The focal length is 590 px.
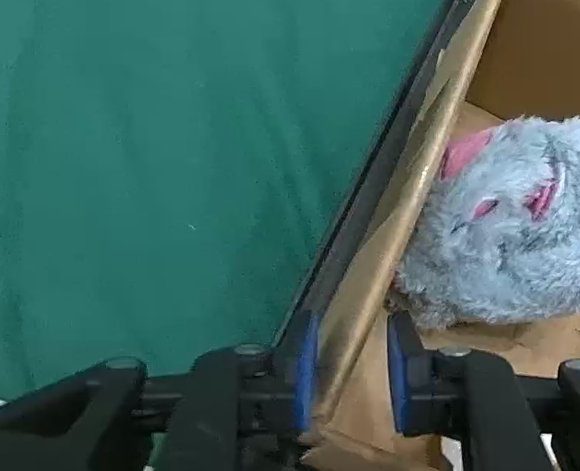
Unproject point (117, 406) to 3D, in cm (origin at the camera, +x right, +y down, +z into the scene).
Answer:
(-2.7, 2.7, 8.6)

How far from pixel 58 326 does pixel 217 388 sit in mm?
169

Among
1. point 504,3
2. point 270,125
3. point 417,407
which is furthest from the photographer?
point 270,125

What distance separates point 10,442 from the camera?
6.9 cm

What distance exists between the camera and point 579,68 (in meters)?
0.228

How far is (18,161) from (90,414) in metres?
0.216

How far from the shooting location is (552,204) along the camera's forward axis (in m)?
0.188

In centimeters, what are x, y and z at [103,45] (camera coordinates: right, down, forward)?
(-10.1, -9.9, 29.1)

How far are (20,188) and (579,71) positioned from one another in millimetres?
262

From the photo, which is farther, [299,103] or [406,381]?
[299,103]

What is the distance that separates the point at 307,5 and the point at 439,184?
165mm

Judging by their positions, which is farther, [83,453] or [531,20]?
[531,20]

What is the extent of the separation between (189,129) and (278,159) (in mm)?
46

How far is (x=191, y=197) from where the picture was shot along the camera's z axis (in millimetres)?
263

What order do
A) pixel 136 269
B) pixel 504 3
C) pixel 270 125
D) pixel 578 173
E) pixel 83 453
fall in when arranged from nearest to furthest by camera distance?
pixel 83 453, pixel 578 173, pixel 504 3, pixel 136 269, pixel 270 125

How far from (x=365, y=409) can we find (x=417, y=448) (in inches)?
0.96

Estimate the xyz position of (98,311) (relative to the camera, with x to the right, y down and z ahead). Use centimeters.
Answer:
(-8.2, 3.3, 24.0)

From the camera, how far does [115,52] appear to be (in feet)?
0.949

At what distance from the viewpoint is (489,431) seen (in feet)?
0.245

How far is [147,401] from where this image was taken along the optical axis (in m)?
0.095

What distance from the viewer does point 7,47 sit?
28.5 cm

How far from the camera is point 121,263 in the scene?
248 millimetres

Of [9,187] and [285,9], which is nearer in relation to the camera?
[9,187]
